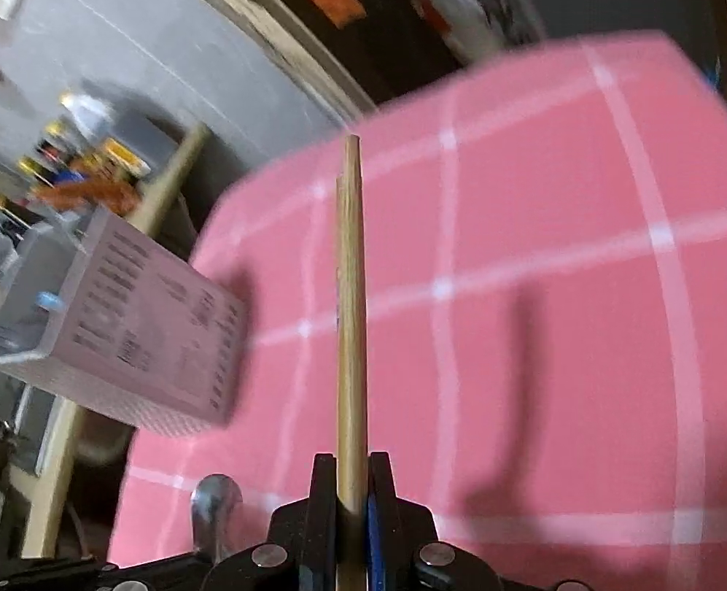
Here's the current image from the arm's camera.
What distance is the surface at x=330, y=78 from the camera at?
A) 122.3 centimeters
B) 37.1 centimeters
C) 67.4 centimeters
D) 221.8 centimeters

C

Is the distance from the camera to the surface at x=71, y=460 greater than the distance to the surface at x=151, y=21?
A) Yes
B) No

B

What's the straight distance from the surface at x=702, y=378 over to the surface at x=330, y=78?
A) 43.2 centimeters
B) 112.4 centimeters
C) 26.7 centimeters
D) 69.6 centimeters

D

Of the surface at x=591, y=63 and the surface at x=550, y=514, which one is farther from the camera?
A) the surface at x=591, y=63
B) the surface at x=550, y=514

A

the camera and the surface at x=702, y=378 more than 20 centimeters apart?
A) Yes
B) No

B

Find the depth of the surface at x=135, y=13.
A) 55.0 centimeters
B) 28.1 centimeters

A

